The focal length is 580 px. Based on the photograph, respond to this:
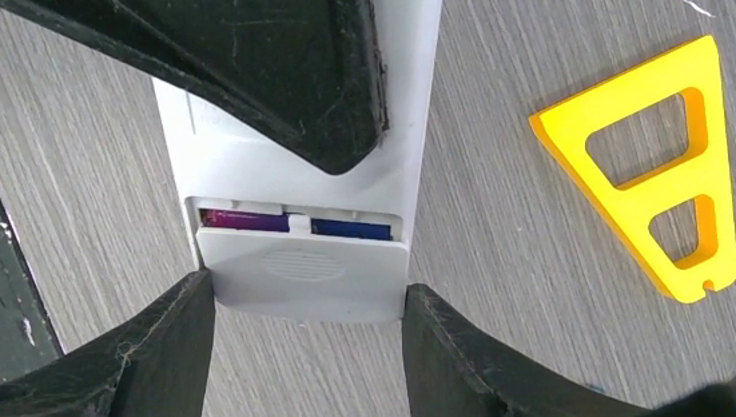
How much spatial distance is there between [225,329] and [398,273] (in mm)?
193

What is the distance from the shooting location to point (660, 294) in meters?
0.329

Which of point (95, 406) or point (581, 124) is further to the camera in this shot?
point (581, 124)

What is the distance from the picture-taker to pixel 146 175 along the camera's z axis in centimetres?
28.9

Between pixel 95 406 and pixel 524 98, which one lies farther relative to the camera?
pixel 524 98

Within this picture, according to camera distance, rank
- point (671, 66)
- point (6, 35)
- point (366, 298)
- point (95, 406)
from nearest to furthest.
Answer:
point (95, 406) → point (366, 298) → point (6, 35) → point (671, 66)

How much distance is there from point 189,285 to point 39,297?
20.9 centimetres

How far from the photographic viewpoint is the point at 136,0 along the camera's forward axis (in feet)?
0.281

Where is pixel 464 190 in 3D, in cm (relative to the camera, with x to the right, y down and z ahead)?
(5.0, -0.9, 31.1)

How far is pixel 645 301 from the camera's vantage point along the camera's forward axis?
0.328 m

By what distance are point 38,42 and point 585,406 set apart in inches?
11.87

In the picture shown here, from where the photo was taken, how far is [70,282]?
288mm

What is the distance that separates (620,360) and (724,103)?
0.488 ft

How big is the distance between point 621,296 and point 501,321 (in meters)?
0.068

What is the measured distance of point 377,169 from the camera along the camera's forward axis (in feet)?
0.384

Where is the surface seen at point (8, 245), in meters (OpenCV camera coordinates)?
(-0.186, 0.019, 0.283)

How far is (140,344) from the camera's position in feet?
0.300

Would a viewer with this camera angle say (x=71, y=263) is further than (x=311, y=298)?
Yes

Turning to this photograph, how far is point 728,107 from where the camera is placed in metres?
0.325

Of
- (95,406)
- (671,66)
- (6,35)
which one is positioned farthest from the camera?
(671,66)

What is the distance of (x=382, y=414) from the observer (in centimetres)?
31.5

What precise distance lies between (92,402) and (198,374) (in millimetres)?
53

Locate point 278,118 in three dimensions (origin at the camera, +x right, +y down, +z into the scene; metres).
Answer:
(-0.016, -0.015, 0.099)
